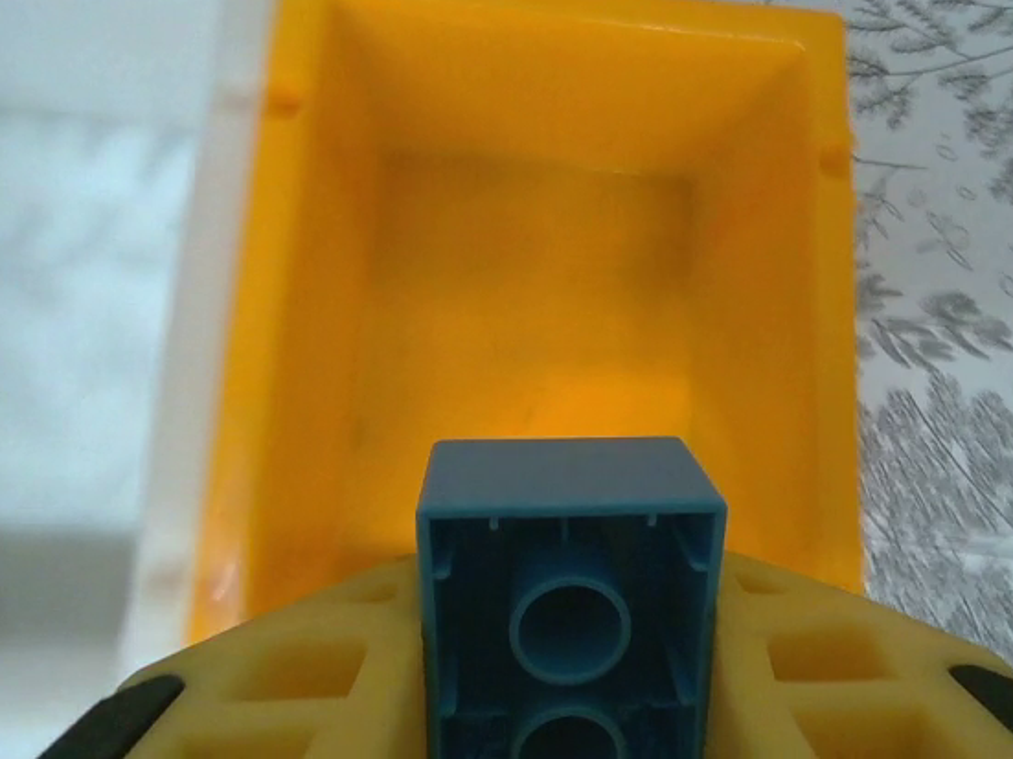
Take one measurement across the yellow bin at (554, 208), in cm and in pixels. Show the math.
Actual size ≈ 11.9 cm
Edges: (238, 292), (851, 279)
Size in pixels = √((851 - 238)² + (292 - 279)²) = 613 px
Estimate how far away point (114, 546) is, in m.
0.19
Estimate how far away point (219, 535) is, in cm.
12.2
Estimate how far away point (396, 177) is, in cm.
21.2
